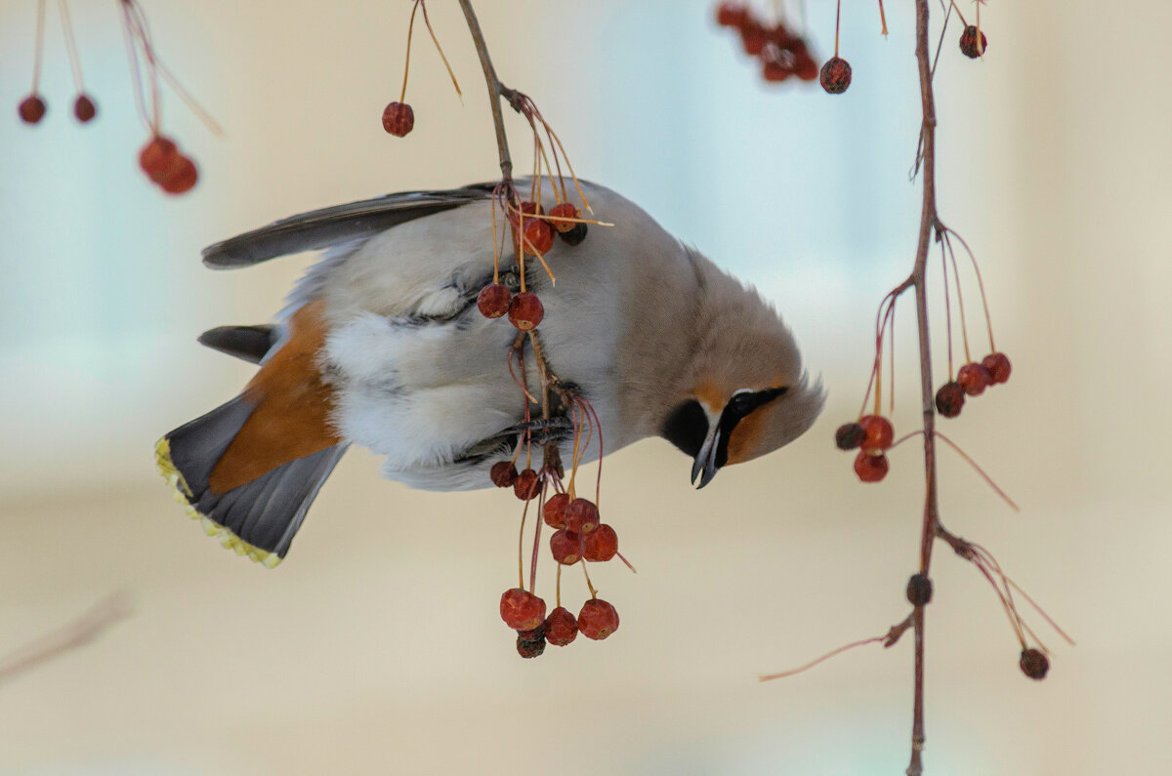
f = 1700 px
What distance separates the waxwing at (451,359) from the camera (centimetres)? A rough figure will do. Write numbers in words. forty-four centimetres
Estimate depth: the point at (668,137). (in centimetres) A rough figure will do. Write numbers in words. sixty centimetres
farther from camera: the point at (565,261) than the point at (372,151)? Answer yes or no. no
distance from the point at (372,151) to the waxwing at (451,359) (centimetres)? A rough figure will do. Write numbers in words. eighteen centimetres
